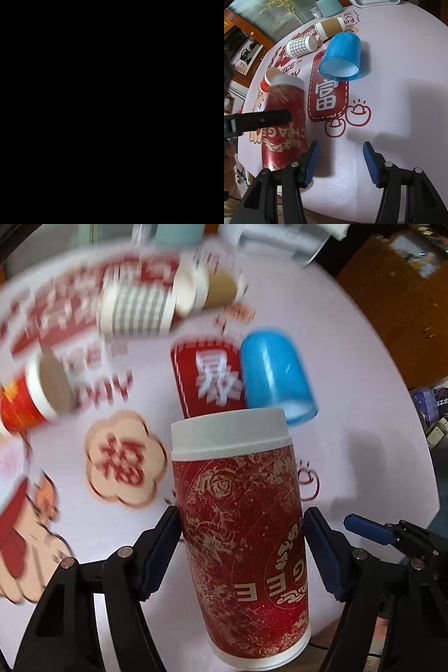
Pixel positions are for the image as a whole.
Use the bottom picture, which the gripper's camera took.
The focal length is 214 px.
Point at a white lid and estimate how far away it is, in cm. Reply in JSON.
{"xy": [230, 434], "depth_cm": 9.4}
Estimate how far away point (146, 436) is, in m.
0.186
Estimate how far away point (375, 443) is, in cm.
28.7
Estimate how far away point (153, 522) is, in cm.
16.9
